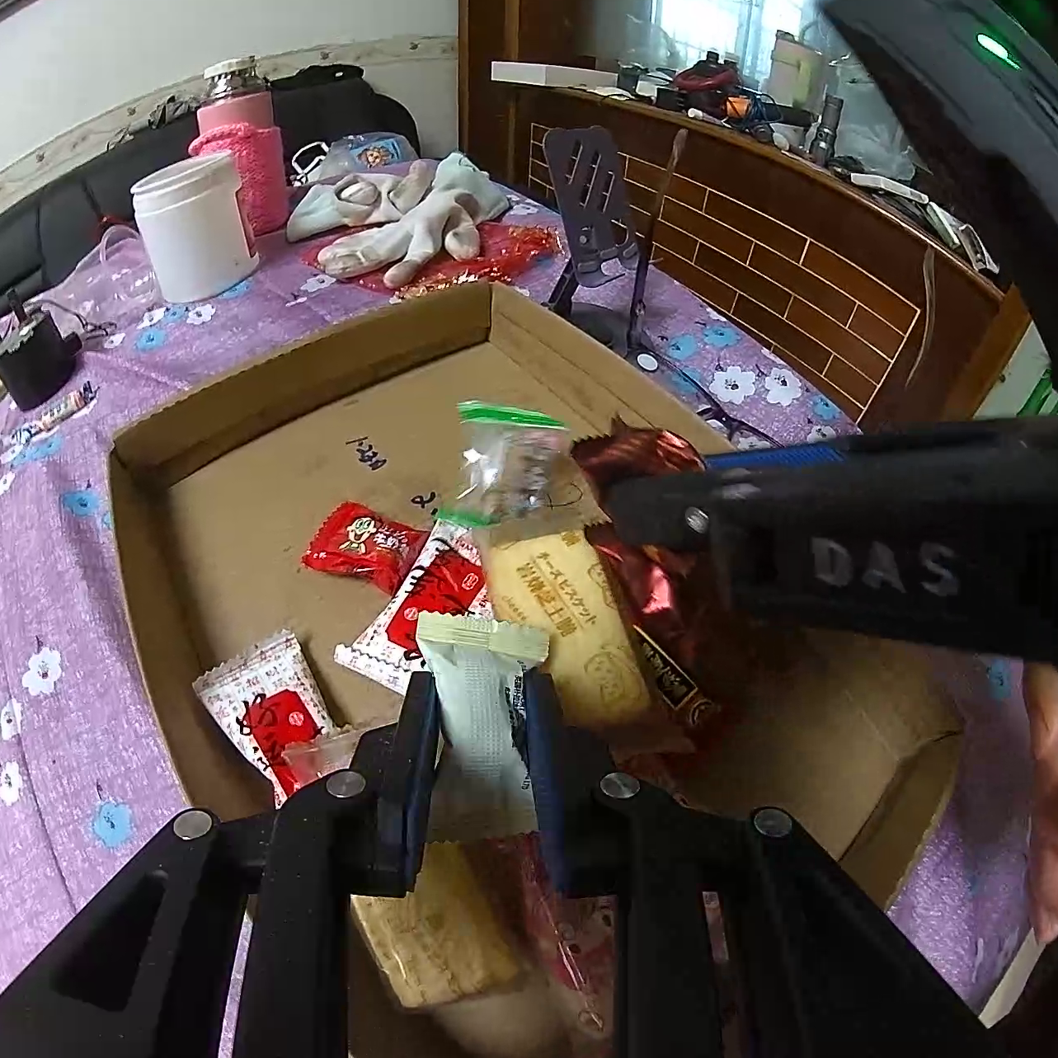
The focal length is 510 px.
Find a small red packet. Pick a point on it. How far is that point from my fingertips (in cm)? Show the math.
Where the fingertips would meet: at (476, 686), depth ~ 13.1 cm
Small red packet: at (359, 542), depth ~ 17.2 cm
Ahead = object depth - fingertip depth = 17.2 - 13.1 = 4.1 cm
Right of the fingertips ~ -4.1 cm
Down from the fingertips ~ -3.9 cm
Distance = sqrt(ahead**2 + right**2 + down**2) = sqrt(4.1**2 + (-4.1)**2 + (-3.9)**2) = 7.0 cm
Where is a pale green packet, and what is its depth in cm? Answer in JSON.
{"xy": [477, 661], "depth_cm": 11.8}
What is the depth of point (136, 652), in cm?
12.4
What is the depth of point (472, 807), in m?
0.105
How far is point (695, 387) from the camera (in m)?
0.249
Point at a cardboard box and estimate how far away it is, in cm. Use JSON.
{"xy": [221, 482], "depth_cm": 20.5}
